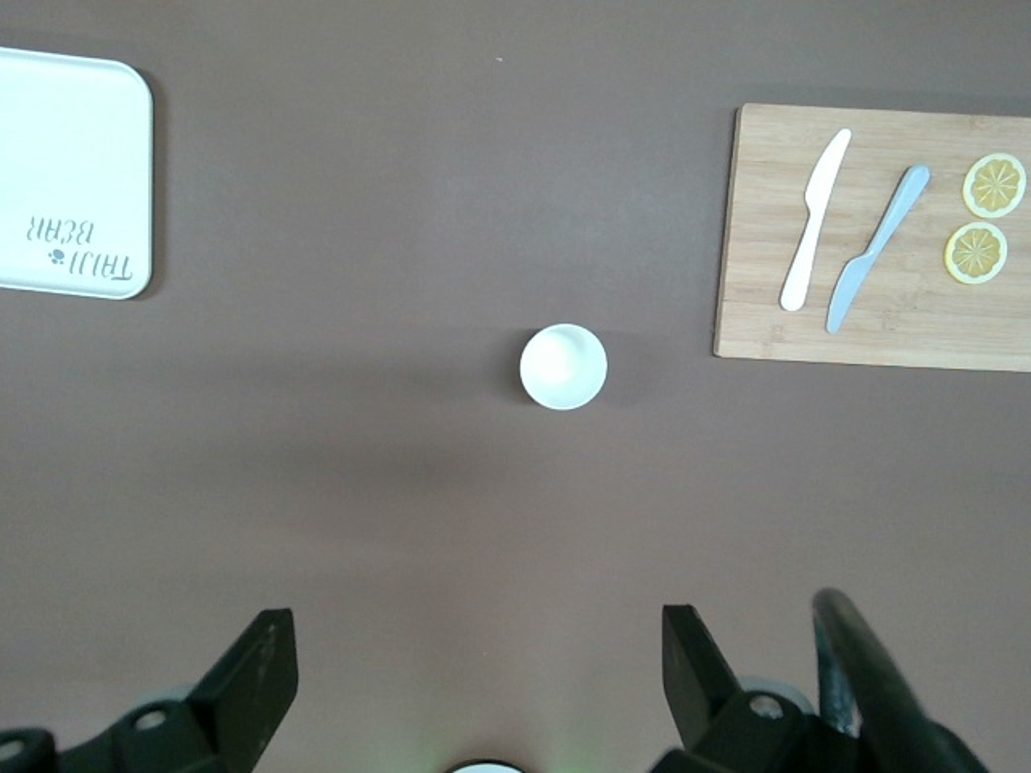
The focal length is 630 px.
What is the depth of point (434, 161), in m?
0.599
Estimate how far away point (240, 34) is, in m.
0.580
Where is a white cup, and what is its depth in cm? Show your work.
Position in the image: (564, 366)
Edge pixels: (521, 367), (606, 367)
Apparent size = 606 − 521 = 85 px
True size ≈ 7.8 cm
Distance = focal length × true size ÷ apparent size = 630 × 7.8 ÷ 85 = 57.8 cm
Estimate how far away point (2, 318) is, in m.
0.624
